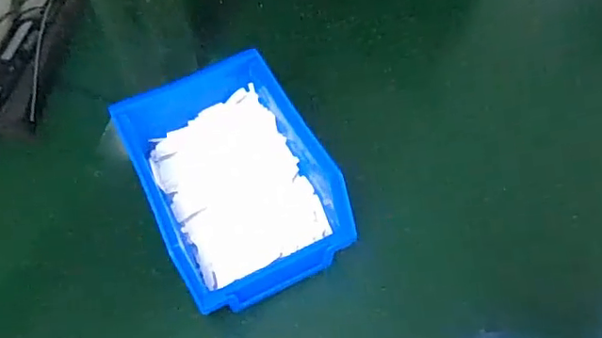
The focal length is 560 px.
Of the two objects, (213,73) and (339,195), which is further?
(213,73)

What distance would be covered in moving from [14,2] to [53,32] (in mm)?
74

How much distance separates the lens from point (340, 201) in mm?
334

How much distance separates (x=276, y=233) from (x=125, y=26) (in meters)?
0.262

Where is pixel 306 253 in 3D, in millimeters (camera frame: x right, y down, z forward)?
(3, 52, 338)

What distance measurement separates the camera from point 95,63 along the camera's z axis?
0.476 m

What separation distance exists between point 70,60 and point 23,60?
37mm

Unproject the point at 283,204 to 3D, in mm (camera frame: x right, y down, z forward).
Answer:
(-12, 24, 365)

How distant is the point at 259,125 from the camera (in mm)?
387

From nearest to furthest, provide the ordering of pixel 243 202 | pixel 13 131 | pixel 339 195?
pixel 339 195 < pixel 243 202 < pixel 13 131

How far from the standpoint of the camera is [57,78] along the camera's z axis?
1.497 feet

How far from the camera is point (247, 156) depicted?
1.254 feet

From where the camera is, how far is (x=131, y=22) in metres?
0.501

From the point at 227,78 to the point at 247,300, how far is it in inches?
5.98

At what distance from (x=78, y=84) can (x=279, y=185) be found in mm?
214

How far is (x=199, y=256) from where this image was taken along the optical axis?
1.140 feet

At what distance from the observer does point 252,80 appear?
386 millimetres

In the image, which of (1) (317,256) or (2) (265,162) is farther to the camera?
(2) (265,162)

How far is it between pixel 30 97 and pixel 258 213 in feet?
0.735

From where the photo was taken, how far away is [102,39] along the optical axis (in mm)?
484

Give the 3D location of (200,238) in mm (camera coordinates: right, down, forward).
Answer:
(-64, 44, 349)

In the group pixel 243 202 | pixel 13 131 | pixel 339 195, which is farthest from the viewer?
pixel 13 131

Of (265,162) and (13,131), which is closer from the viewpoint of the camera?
(265,162)
